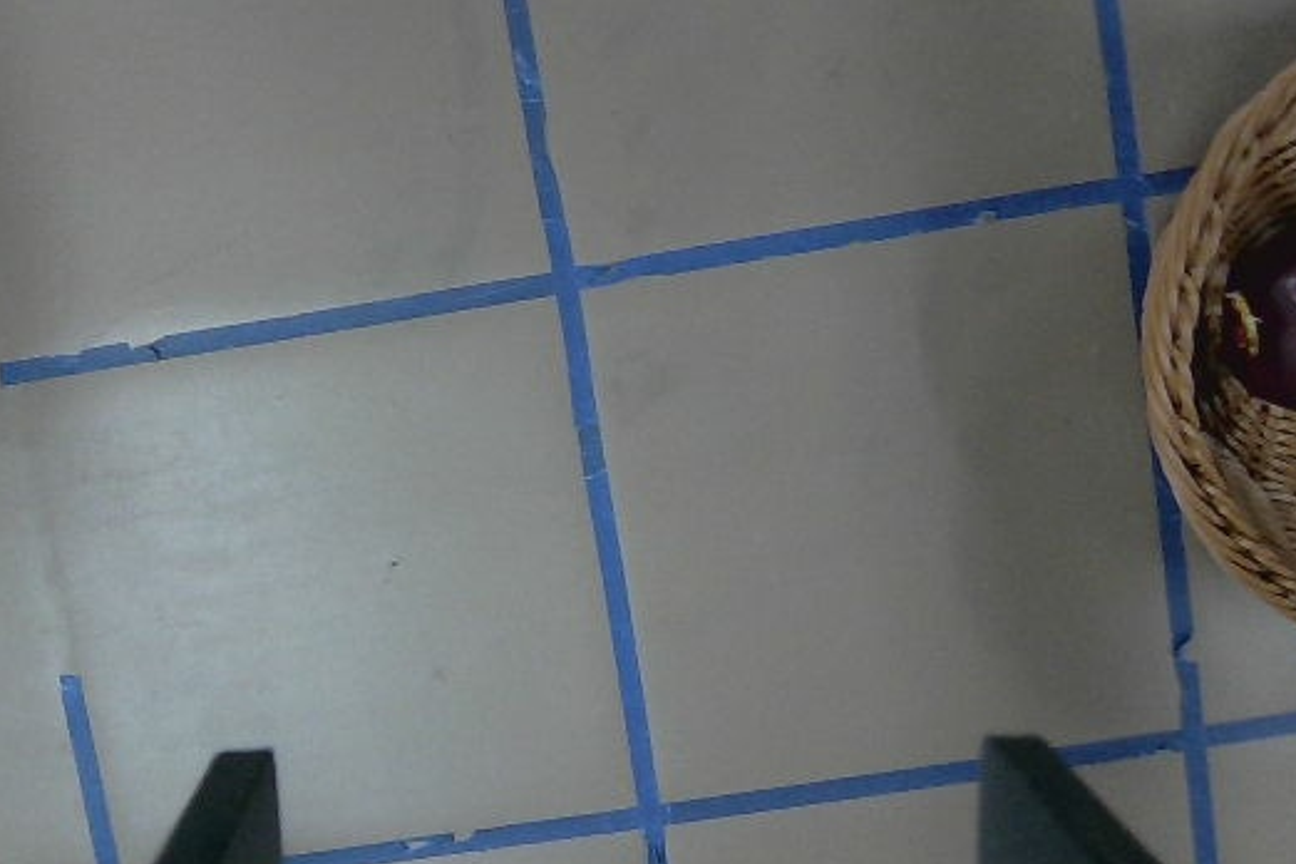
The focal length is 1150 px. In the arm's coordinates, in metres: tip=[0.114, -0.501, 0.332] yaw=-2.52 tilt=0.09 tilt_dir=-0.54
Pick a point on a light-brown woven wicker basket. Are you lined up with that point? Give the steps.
Light-brown woven wicker basket: pixel (1245, 458)
Spot straight below the gripper: (596, 463)
Offset right in the picture ≈ 0.266 m
Offset up in the picture ≈ -0.001 m
Picture right, in the arm's axes = (cos(yaw), sin(yaw)) = (cos(-2.52), sin(-2.52)) = (-0.813, -0.582)
Picture up, in the arm's axes = (-sin(yaw), cos(yaw)) = (0.582, -0.813)
Move = offset right × picture right + offset up × picture up = 0.266 × (-0.813, -0.582) + (-0.001) × (0.582, -0.813) = (-0.217, -0.154) m
Goal = tip + move = (0.114, -0.501) + (-0.217, -0.154) = (-0.103, -0.655) m
Distance to move = √((-0.217)² + (-0.154)²) = 0.266 m
Lined up (within 0.02 m)? 0.266 ≥ 0.02, so no
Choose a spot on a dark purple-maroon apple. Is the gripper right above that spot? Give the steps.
Dark purple-maroon apple: pixel (1272, 333)
Spot straight below the gripper: (596, 463)
Offset right in the picture ≈ 0.266 m
Offset up in the picture ≈ 0.050 m
Picture right, in the arm's axes = (cos(yaw), sin(yaw)) = (cos(-2.52), sin(-2.52)) = (-0.813, -0.582)
Picture up, in the arm's axes = (-sin(yaw), cos(yaw)) = (0.582, -0.813)
Move = offset right × picture right + offset up × picture up = 0.266 × (-0.813, -0.582) + 0.050 × (0.582, -0.813) = (-0.187, -0.195) m
Goal = tip + move = (0.114, -0.501) + (-0.187, -0.195) = (-0.073, -0.696) m
Distance to move = √((-0.187)² + (-0.195)²) = 0.270 m
Lined up (within 0.02 m)? 0.270 ≥ 0.02, so no
